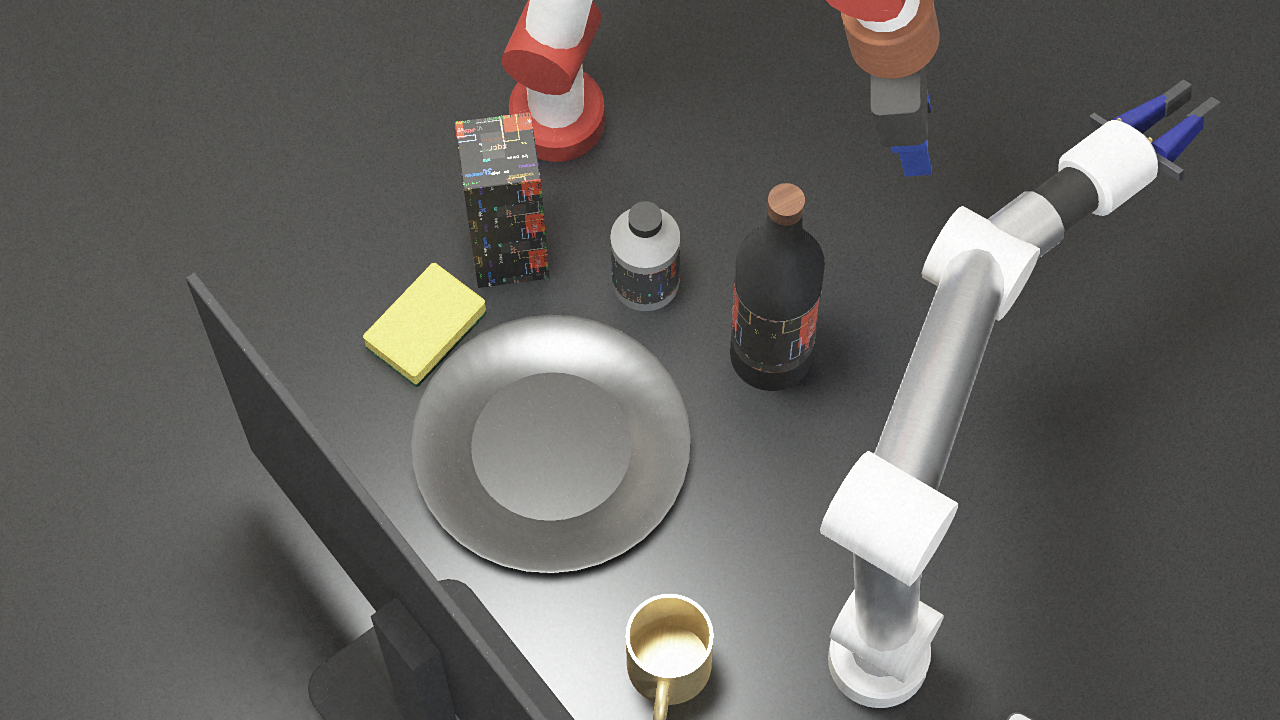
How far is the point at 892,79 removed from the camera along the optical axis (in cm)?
205.6

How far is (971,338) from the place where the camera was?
1923 millimetres

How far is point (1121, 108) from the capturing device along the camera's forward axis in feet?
8.01

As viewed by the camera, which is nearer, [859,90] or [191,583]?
[191,583]

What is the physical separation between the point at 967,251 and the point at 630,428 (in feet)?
1.36

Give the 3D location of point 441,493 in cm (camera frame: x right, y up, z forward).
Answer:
(-17.7, -11.9, 226.9)

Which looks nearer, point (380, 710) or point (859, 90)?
point (380, 710)

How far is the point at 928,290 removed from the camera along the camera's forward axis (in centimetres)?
236.3

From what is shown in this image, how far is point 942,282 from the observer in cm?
200.0

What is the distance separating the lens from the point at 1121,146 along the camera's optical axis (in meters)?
2.08

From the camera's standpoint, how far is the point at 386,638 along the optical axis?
194.0 centimetres

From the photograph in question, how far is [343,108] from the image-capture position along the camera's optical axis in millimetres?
2447

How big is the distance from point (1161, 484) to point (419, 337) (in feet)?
2.24

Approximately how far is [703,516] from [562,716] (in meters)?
0.22

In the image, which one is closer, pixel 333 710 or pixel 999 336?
pixel 333 710

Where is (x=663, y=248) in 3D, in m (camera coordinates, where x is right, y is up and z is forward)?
(0.021, 0.100, 2.270)

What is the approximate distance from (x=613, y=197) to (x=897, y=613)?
61.4 cm
